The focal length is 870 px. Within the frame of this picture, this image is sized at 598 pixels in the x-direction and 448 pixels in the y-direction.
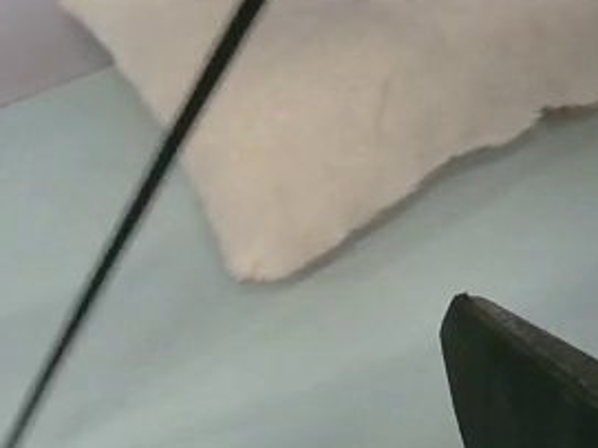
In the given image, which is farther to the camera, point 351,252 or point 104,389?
point 351,252

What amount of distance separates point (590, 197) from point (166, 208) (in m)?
0.28

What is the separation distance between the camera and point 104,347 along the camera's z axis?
0.52m

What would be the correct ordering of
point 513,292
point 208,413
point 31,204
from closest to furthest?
point 208,413 < point 513,292 < point 31,204

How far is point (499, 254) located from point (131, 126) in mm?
282

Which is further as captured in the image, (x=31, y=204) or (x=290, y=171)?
(x=31, y=204)

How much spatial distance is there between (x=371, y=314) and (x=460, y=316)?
0.39 metres

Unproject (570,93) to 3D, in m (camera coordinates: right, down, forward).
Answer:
(0.172, -0.083, 0.572)

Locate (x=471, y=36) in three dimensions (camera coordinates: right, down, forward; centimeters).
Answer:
(10.5, -11.6, 54.7)

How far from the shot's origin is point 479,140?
0.55m

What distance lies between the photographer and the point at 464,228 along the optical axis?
22.63 inches

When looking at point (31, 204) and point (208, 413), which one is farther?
point (31, 204)

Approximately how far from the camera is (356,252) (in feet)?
1.85

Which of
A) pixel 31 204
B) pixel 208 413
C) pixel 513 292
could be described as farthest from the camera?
pixel 31 204

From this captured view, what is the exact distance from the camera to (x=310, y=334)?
1.723 feet

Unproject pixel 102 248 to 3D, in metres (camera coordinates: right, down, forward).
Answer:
(-0.133, 0.016, 0.573)

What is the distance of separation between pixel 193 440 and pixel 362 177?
17.9cm

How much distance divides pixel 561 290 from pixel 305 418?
0.18 meters

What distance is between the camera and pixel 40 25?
702mm

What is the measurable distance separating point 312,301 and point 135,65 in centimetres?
20.2

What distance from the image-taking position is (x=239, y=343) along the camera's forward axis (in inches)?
20.57

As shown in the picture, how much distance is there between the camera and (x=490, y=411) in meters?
0.13

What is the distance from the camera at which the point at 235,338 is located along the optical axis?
1.722 feet
